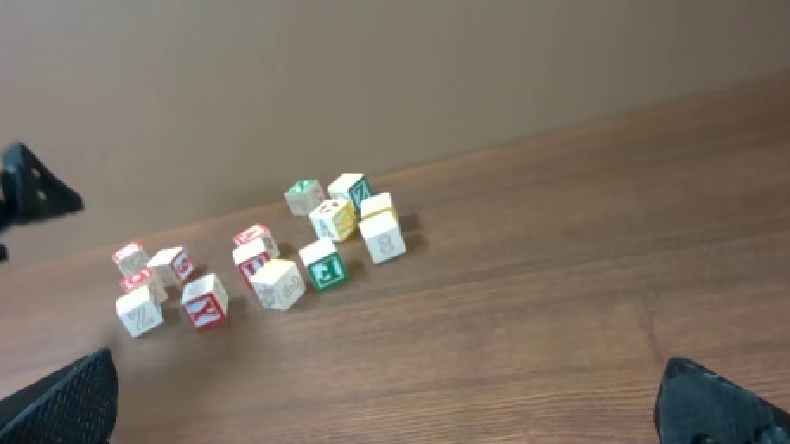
Would a 5 centimeters slot accommodate the red-faced cube at [203, 294] widthwise? Format: JSON
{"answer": true}
Who's closer to the camera, the blue-faced cube at [306, 196] or the red-faced cube at [203, 294]? Format: JSON
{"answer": "red-faced cube"}
